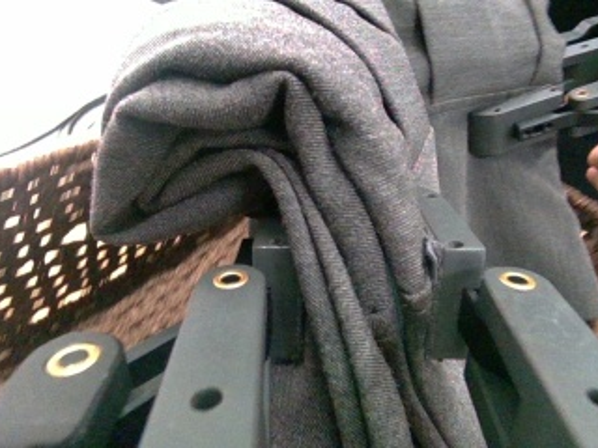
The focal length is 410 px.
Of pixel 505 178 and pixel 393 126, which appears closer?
pixel 393 126

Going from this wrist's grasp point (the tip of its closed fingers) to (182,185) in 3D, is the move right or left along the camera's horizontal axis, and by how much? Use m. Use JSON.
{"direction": "left", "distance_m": 0.042}

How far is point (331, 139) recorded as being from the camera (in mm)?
79

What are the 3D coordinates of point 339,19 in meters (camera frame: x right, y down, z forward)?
(0.009, -0.044, 0.087)

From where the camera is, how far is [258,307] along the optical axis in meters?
0.07

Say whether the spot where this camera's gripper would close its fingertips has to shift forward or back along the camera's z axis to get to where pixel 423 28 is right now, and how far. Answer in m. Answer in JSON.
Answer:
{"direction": "forward", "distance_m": 0.052}

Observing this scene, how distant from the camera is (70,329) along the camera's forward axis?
0.26 meters

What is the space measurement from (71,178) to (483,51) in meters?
0.20

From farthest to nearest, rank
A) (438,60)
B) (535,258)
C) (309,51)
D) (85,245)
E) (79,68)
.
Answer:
(79,68), (85,245), (535,258), (438,60), (309,51)

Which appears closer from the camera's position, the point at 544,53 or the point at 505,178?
the point at 544,53

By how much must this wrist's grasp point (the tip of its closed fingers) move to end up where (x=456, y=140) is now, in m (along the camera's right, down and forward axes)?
(0.056, -0.041, 0.073)

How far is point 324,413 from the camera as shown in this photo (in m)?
0.09

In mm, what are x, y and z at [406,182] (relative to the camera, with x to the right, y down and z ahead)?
(22, -8, 80)

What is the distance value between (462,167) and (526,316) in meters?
0.14

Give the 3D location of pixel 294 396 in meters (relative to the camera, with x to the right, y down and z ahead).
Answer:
(-0.001, 0.038, 0.088)

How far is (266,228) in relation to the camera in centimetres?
9.1

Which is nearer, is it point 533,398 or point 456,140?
point 533,398

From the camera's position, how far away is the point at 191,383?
0.174ft

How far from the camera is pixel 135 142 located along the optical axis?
8.1 cm

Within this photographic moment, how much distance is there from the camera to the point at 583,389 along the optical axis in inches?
1.88

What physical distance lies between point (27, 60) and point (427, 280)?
1.48m

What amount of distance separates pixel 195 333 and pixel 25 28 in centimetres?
147.5

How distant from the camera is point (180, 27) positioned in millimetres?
80

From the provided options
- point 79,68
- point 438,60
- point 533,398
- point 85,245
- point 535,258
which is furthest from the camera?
point 79,68

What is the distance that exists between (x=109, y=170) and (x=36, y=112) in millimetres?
1274

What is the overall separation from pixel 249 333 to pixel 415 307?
3.5 cm

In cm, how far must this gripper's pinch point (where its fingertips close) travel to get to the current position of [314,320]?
3.6
